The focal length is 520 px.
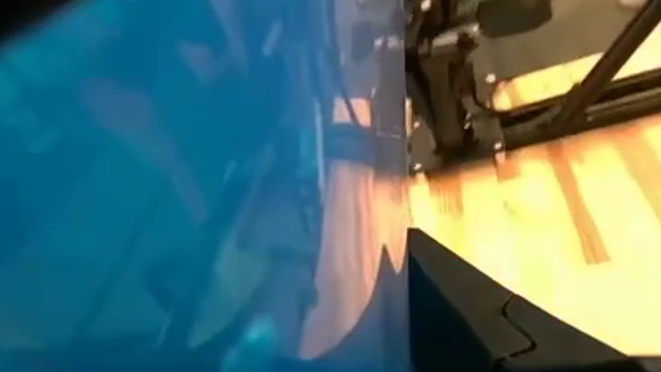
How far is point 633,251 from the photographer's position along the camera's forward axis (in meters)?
0.501

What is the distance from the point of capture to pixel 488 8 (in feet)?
1.175

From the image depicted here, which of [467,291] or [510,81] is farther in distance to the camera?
[510,81]

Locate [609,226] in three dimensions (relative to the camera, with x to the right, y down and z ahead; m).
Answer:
(0.288, 0.042, 0.533)

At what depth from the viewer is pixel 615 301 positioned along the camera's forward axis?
46.8 centimetres

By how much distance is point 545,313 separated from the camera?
7.0cm

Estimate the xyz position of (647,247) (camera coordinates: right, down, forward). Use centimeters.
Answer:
(30.6, 5.9, 49.7)

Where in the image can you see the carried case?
[118,207]

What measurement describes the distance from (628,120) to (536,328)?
68.9cm

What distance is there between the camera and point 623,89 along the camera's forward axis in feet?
2.200

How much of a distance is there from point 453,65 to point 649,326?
0.910ft

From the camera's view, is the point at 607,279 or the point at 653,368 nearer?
the point at 653,368

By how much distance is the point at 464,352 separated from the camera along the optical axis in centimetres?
6.9

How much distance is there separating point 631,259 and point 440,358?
0.497 m

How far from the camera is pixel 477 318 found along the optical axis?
0.223 ft

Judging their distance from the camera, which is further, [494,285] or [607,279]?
[607,279]

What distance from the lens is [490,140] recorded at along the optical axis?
0.688 metres
